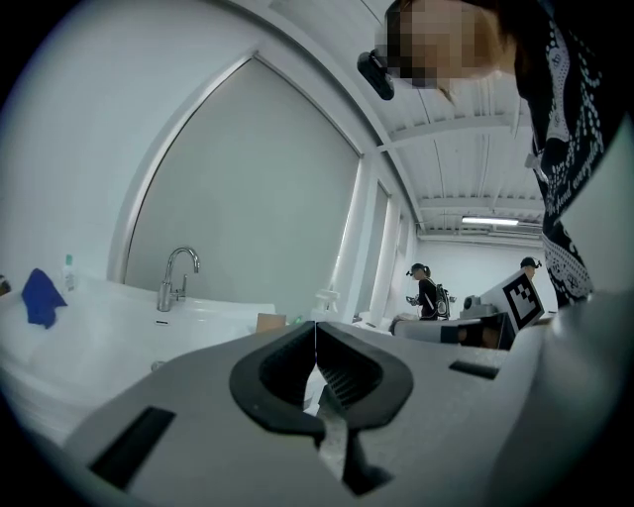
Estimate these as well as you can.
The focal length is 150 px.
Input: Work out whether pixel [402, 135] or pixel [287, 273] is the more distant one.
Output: Pixel [402, 135].
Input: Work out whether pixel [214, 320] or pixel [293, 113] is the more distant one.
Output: Pixel [293, 113].
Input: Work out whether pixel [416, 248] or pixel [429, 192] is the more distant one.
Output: Pixel [416, 248].
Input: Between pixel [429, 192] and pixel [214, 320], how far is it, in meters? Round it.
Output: Approximately 3.5 m.
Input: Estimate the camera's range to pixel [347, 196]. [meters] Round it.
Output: Approximately 1.5 m.
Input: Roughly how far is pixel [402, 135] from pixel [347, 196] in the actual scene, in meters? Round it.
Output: Approximately 1.1 m.
